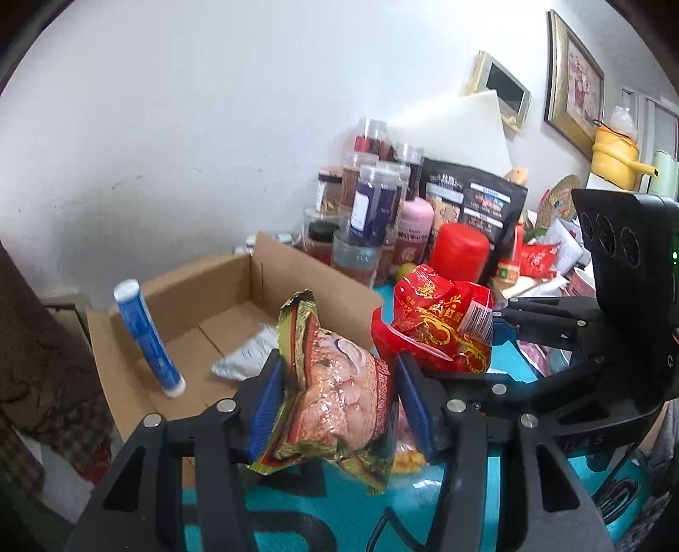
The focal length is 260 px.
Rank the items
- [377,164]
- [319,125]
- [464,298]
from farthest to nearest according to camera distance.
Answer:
1. [319,125]
2. [377,164]
3. [464,298]

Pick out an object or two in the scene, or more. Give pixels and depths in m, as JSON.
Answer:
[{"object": "gold-edged snack packet", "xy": [335, 390], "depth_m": 0.086}, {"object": "cardboard box", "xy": [221, 297], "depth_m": 0.368}, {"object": "silver pouch", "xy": [246, 361], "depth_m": 0.273}]

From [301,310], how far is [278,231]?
0.48 metres

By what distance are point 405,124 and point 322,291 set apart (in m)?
0.42

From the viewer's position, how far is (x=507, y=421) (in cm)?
6.7

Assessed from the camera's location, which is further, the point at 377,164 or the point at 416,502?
the point at 377,164

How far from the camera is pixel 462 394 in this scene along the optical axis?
10.2cm

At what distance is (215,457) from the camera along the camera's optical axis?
0.172 ft

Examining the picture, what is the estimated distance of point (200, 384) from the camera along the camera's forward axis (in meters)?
0.27

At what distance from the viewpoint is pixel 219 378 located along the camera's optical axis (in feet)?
0.94

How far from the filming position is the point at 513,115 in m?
0.48

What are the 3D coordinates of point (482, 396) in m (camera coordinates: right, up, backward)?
(0.064, -0.048, -0.096)

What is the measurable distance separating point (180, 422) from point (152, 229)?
1.876ft

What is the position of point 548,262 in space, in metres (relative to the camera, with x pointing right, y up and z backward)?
(0.476, 0.057, -0.445)

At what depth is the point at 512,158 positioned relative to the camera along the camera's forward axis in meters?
0.58

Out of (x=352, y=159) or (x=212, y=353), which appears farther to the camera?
(x=352, y=159)

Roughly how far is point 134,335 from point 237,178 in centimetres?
38.7

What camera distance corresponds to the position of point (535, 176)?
0.63m
